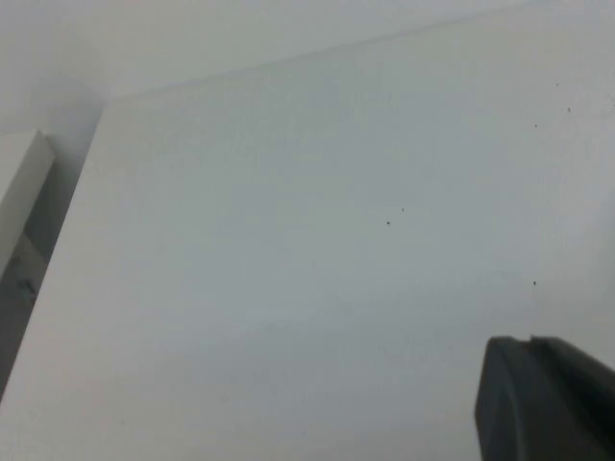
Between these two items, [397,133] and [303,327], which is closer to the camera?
[303,327]

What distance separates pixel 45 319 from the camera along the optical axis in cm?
37.4

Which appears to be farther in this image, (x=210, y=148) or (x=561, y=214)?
(x=210, y=148)

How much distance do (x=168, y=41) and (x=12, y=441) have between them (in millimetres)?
390

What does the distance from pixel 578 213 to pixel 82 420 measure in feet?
0.964

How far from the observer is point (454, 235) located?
34.6 cm

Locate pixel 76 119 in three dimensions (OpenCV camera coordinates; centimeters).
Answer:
(-24.1, -12.1, 60.9)

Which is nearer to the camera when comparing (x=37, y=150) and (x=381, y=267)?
(x=381, y=267)

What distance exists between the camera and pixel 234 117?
52.4 cm

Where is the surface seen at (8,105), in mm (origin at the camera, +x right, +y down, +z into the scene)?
(-303, -132, 593)

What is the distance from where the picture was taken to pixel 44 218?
655mm

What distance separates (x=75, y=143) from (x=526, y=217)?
47.7cm

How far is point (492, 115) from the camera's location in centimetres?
43.1

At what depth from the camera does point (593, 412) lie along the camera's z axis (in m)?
0.089

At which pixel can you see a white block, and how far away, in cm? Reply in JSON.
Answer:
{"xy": [21, 188], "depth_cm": 53.4}

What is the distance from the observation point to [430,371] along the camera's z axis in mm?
280

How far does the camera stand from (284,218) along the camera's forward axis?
0.397 meters
